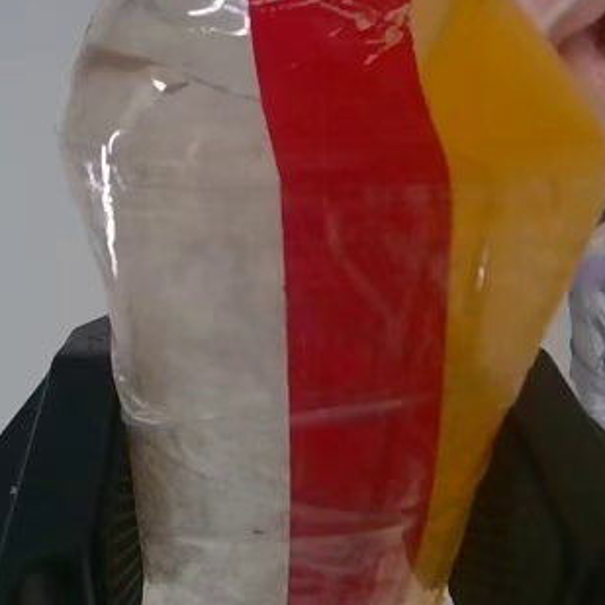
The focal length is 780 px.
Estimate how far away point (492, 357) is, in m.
0.063
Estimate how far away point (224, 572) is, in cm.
7.4
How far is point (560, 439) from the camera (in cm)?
6.3
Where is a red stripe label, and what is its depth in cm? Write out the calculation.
Pixel: (363, 280)
Edges: (288, 352), (443, 347)
Size in the image = √((443 − 288)² + (352 − 347)²) = 155 px
Actual size ≈ 1.2 cm
Depth = focal length × actual size / size in the image = 780 × 1.2 / 155 = 6.0 cm
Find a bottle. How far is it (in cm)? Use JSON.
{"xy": [363, 329], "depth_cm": 6.1}
